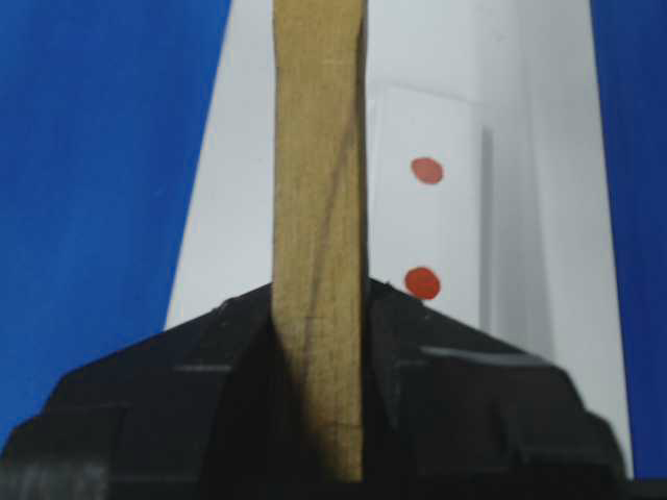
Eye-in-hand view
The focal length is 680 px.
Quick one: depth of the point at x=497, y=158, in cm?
36.8 cm
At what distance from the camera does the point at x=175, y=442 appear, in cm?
6.6 cm
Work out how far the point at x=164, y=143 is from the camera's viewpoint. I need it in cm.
34.5 cm
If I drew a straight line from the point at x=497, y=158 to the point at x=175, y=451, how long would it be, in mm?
330 mm
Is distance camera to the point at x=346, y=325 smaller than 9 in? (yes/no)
yes
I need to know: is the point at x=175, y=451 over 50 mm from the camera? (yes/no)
yes
